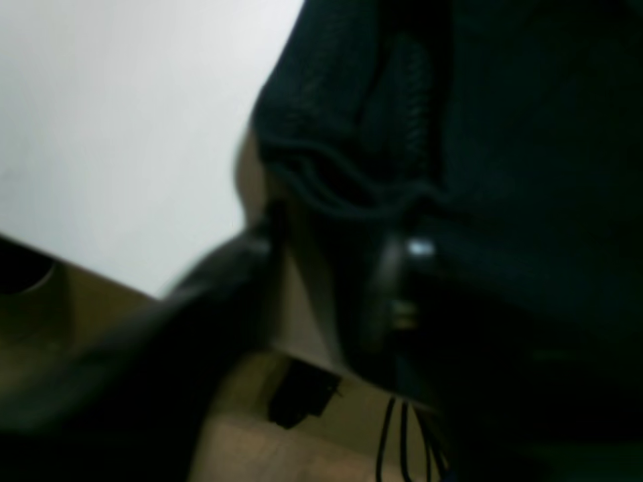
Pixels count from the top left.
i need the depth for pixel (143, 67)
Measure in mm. 107 millimeters
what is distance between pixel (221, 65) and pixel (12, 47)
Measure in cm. 5.7 centimeters
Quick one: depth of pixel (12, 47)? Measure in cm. 10.2 centimeters
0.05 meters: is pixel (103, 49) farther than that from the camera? yes
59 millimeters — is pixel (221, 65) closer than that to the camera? no
